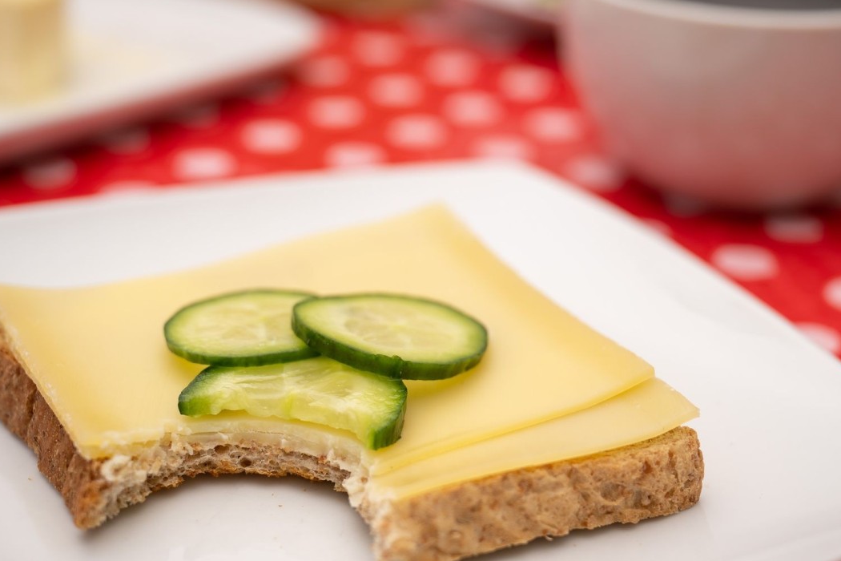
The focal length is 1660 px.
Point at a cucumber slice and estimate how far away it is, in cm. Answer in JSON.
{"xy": [305, 397], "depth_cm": 28.5}
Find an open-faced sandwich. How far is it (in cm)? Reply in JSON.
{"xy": [344, 391], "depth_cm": 28.5}
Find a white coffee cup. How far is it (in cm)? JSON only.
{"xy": [775, 70], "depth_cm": 38.8}
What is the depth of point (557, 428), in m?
0.284
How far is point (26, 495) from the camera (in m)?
0.283
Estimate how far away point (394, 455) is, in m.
0.274
